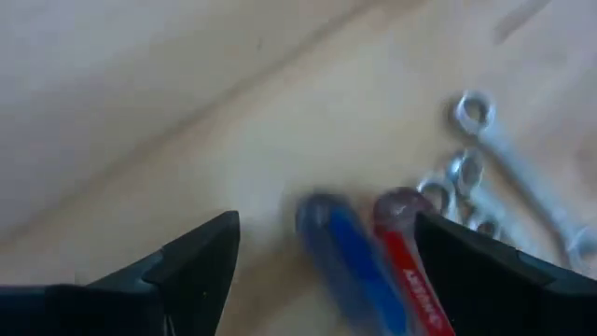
Point 291,292 vs point 15,265, which is nearer the lens?
Point 15,265.
What's the camera's distance to point 179,66?
10.8 centimetres.
Guess how far the blue screwdriver seen at 347,264 is from the lens.
11.2 centimetres.
Depth estimate for point 545,108, please.
18.5 centimetres.
distance from camera to point 212,142?
11.0 centimetres.
As seen in the photo, which lies farther from the camera: point 392,69 or point 275,199?
Point 392,69.
